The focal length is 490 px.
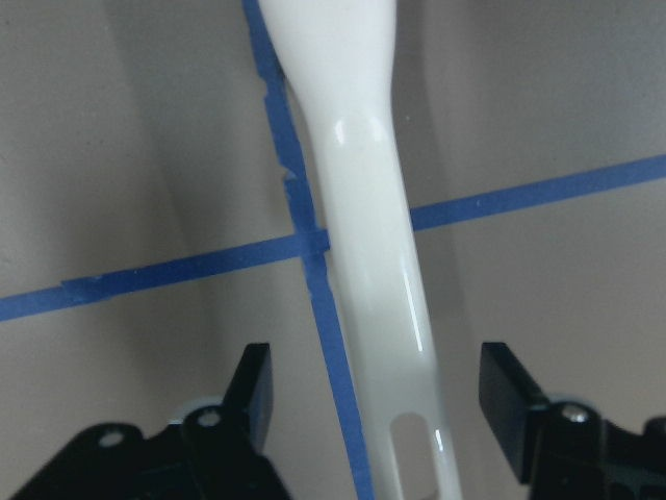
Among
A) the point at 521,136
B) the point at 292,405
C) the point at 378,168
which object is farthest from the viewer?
the point at 292,405

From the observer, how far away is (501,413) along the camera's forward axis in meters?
0.130

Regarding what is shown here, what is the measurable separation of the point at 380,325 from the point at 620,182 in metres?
0.134

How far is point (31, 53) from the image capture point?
0.565ft

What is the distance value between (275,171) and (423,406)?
0.103 m

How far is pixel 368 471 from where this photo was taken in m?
0.238

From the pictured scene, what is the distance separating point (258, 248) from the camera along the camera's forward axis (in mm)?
200

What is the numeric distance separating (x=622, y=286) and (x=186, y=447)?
0.200 meters

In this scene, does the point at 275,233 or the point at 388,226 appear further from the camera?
the point at 275,233

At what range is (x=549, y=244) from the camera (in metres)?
0.210

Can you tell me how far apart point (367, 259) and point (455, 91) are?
0.088m

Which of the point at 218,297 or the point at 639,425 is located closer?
the point at 218,297

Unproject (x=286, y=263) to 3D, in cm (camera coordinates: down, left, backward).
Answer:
(0.6, 2.3, -20.3)

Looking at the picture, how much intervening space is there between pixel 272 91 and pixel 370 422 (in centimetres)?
12.2

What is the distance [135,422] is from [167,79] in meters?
0.150

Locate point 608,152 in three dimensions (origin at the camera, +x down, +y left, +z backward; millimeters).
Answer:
(-40, -110, -200)

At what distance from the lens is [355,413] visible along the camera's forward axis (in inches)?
8.97

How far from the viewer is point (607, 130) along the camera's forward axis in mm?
197

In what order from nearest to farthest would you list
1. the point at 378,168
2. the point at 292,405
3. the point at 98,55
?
the point at 378,168
the point at 98,55
the point at 292,405

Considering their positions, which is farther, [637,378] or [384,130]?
[637,378]

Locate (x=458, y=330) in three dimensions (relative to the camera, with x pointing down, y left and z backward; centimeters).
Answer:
(3.7, -5.3, -21.9)

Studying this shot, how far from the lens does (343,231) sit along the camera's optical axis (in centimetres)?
14.0

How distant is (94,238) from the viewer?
0.636 ft
